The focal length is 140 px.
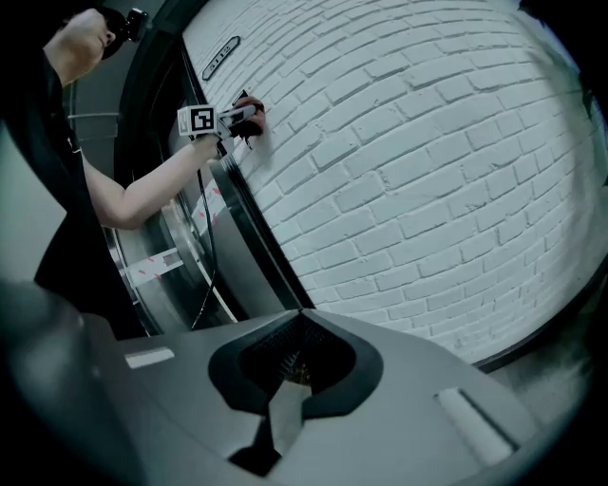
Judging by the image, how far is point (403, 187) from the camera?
27.9cm

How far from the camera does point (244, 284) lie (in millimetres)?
936

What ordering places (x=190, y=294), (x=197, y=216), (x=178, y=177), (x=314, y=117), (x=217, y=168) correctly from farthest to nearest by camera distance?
(x=190, y=294) > (x=197, y=216) > (x=217, y=168) > (x=314, y=117) > (x=178, y=177)

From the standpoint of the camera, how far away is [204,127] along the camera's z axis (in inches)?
9.02

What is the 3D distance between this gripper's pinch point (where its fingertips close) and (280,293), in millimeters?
410

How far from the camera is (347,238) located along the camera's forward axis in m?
0.374

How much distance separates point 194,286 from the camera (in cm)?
146.6

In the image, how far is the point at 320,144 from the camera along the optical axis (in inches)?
12.76

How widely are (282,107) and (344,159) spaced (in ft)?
0.809

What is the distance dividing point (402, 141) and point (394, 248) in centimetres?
25.5

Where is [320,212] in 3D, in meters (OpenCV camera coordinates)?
(0.044, -0.077, 0.382)

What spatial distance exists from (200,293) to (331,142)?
2.013 metres

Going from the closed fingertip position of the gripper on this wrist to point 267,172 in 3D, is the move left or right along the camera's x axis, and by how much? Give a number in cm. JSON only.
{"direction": "left", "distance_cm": 10.7}

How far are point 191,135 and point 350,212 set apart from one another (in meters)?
0.435

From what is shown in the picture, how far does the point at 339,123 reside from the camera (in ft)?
0.946

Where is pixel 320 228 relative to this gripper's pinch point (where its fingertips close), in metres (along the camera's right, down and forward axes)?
(0.052, -0.087, 0.290)

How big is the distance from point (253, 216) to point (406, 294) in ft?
1.714

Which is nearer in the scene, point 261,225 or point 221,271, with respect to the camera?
point 261,225

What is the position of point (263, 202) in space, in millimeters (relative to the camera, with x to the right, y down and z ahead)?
(-133, -124, 449)

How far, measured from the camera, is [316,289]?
47.0 centimetres

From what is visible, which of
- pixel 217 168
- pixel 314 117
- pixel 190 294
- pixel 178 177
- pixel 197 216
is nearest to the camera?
pixel 178 177

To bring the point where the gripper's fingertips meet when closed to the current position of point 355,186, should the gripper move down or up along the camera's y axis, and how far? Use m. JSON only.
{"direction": "up", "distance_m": 0.184}

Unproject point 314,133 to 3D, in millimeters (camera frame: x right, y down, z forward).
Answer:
(27, -277, 319)

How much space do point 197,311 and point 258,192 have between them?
1794 millimetres

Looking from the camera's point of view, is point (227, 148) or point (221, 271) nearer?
point (227, 148)

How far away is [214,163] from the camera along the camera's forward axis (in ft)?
1.422
